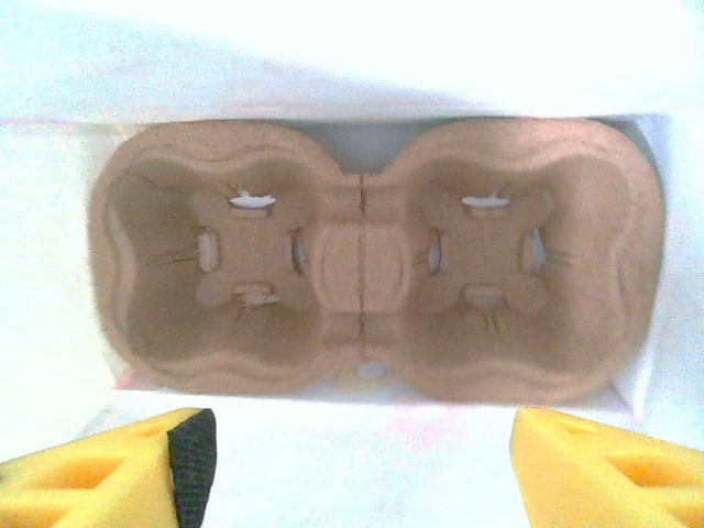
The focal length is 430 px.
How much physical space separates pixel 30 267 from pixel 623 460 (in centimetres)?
26.7

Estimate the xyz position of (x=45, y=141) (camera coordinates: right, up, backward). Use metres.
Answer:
(-0.144, 0.059, -0.199)

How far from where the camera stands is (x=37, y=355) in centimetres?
24.5

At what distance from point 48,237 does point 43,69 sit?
0.262 ft

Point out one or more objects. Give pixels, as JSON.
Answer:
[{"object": "brown pulp two-cup carrier", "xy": [363, 259]}]

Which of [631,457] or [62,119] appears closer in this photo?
[631,457]

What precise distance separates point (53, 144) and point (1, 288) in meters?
0.091

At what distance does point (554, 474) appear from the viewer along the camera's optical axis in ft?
0.240

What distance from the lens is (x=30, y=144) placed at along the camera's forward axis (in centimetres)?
20.1

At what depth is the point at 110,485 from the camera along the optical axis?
61mm

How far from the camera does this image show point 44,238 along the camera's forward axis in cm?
21.8

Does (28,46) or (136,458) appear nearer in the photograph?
(136,458)

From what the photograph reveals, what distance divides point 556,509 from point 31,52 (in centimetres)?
24.9

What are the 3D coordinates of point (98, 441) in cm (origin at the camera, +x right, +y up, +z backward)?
(-4.4, -3.0, -7.4)

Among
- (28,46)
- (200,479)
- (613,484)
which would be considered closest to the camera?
(613,484)

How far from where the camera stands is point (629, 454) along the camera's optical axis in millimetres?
69

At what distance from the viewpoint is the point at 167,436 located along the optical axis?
0.249 feet

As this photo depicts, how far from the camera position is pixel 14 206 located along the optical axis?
21.3 cm
